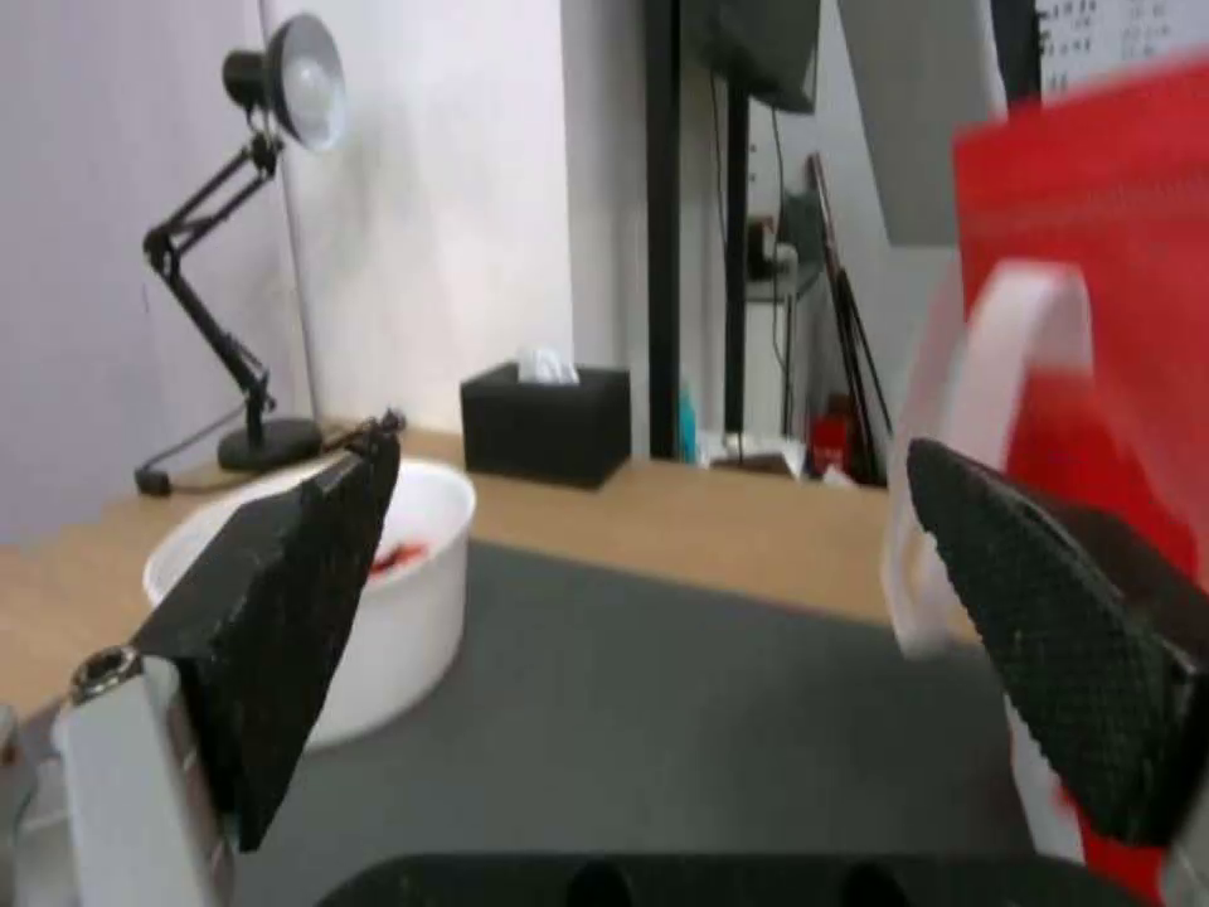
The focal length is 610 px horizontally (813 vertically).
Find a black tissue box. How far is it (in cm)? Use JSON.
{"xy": [548, 432], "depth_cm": 78.5}
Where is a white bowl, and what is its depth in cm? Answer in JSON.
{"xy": [404, 638], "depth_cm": 42.1}
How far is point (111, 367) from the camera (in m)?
1.119
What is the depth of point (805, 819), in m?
0.359
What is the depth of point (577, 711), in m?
0.446
